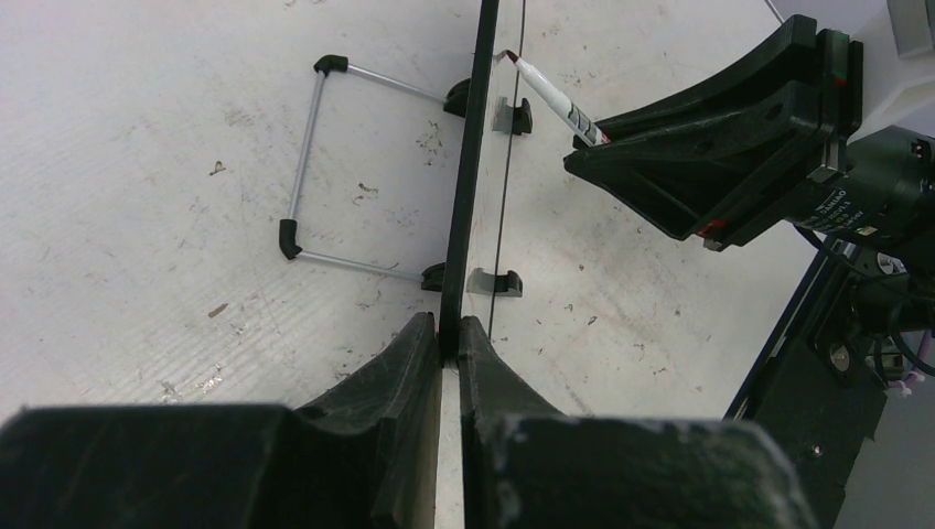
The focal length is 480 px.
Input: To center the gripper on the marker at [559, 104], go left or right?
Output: right
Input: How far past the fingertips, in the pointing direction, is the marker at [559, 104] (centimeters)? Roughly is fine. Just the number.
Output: 15
